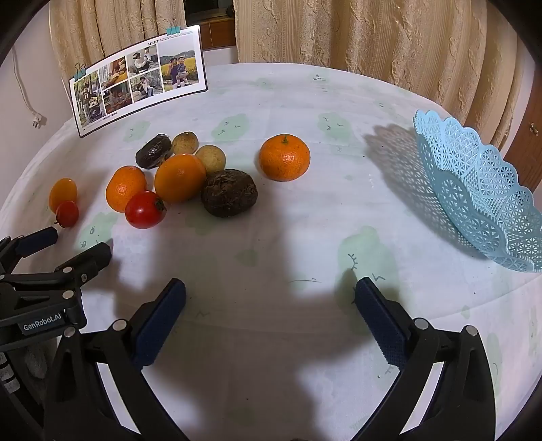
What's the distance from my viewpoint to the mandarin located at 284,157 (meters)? 0.143 meters
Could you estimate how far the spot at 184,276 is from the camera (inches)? 4.6 inches
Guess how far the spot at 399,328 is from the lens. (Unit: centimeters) 6.0 centimeters
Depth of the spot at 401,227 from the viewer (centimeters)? 13.3 centimeters
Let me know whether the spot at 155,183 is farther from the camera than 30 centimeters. Nope
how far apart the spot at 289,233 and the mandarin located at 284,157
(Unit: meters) 0.054 meters
